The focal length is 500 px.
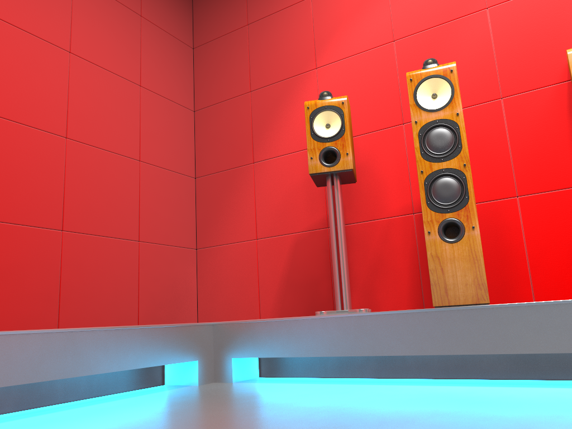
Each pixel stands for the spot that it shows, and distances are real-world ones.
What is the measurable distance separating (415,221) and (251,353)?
111 centimetres

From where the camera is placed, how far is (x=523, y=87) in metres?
2.39

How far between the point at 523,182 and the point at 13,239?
2389mm

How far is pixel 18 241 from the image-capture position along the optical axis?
90.9 inches

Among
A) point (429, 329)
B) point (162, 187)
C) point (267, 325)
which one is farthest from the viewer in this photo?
point (162, 187)

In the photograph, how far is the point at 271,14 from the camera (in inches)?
130

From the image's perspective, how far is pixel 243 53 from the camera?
3391mm

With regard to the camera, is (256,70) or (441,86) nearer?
(441,86)

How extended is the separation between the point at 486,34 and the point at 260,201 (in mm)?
1566

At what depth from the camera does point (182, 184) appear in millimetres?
3335

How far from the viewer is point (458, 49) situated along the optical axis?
2.59 m

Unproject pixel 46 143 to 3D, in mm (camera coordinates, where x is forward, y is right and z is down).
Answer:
(2514, -1217, -359)

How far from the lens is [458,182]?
1.94 m

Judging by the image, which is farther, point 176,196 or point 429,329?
point 176,196

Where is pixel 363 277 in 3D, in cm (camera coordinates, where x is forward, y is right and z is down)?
(267, 42, 34)

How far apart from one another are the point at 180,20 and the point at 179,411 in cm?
297

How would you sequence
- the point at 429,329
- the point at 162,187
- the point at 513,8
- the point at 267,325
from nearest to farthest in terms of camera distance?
the point at 429,329 < the point at 267,325 < the point at 513,8 < the point at 162,187

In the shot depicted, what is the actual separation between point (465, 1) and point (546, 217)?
121 cm

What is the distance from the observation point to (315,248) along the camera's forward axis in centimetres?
286

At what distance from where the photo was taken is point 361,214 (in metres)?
2.74

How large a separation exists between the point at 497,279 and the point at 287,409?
1.39 meters

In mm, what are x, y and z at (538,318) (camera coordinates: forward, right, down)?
(1507, 767, 317)

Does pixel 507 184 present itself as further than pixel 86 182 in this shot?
No
